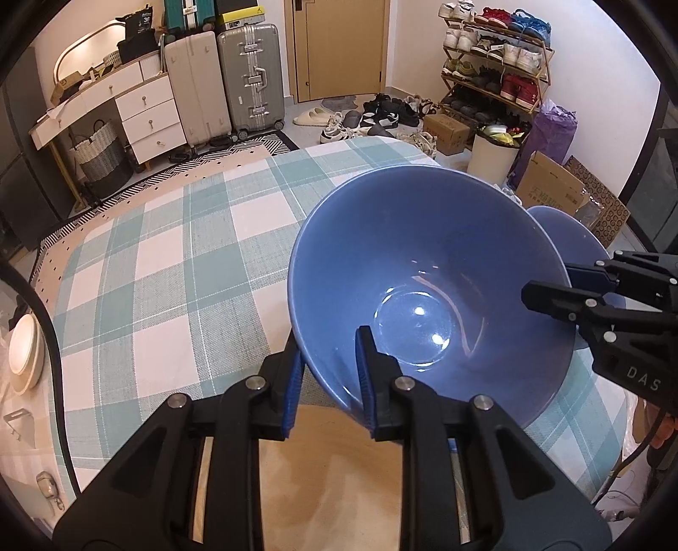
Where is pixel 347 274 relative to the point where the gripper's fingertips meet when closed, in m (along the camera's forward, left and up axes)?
(0.066, -0.011, 0.028)

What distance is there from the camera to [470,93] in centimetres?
155.4

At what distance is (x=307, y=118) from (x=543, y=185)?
1.869 metres

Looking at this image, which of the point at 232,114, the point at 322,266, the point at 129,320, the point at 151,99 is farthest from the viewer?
the point at 232,114

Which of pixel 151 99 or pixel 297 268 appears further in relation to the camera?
pixel 151 99

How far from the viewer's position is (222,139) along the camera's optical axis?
173.7cm

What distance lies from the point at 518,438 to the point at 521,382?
4.86 inches

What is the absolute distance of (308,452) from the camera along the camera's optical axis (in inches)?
7.22

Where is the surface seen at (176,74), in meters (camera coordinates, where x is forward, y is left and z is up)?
(1.182, 1.081, 1.317)

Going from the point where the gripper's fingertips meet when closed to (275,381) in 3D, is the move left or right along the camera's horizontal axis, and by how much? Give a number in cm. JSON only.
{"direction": "left", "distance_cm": 2.0}

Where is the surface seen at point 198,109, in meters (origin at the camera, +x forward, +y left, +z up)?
(1.480, 0.988, 1.150)

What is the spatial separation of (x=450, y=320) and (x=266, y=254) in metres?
0.248

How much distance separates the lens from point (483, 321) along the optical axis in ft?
0.670

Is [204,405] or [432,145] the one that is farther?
[432,145]

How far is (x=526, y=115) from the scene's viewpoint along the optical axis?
1258 millimetres

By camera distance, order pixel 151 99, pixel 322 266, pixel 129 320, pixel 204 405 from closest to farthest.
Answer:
pixel 204 405 < pixel 322 266 < pixel 129 320 < pixel 151 99

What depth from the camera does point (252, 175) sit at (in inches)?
18.66

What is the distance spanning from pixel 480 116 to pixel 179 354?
209.5 centimetres

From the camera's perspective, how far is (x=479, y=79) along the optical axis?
4.267 ft

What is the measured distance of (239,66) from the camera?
1.355 metres

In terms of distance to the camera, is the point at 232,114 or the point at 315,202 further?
the point at 232,114

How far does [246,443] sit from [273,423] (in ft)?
0.045

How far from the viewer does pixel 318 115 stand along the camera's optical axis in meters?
2.057

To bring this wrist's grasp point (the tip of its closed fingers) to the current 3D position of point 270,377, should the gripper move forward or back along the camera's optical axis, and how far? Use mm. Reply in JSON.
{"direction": "back", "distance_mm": 42}

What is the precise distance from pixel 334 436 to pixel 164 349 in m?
0.226

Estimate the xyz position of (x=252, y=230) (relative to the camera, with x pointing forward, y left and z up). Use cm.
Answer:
(38.0, 12.1, 5.2)

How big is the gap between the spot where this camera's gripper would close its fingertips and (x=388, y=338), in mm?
96
